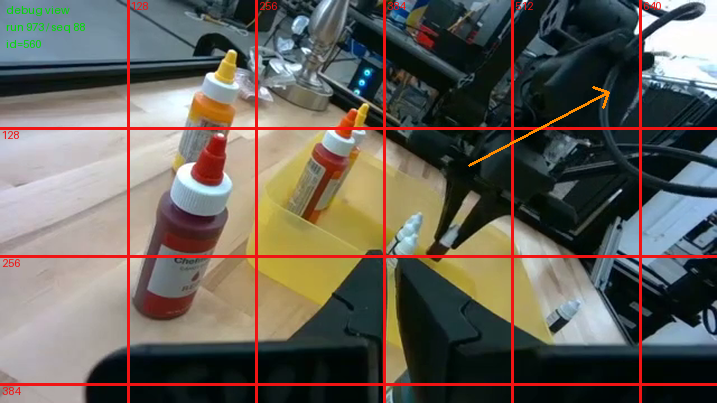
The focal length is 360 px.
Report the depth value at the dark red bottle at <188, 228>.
Approx. 7.4in
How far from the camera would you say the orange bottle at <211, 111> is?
Approx. 12.1in
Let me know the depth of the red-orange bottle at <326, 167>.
Approx. 13.3in
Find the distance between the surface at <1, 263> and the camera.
Approx. 8.2in
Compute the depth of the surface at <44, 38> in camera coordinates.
Approx. 84.9in
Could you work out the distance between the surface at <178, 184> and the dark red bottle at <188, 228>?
Approx. 0.9in
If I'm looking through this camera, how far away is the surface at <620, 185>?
Approx. 29.5in
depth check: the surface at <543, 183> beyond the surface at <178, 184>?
Yes
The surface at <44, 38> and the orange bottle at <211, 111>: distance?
Approx. 107.2in
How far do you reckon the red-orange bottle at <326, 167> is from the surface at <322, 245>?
Approx. 3.9in
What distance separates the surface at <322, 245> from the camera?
Approx. 10.4in
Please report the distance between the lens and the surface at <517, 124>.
Approx. 13.2in
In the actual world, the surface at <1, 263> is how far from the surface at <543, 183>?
Approx. 15.0in
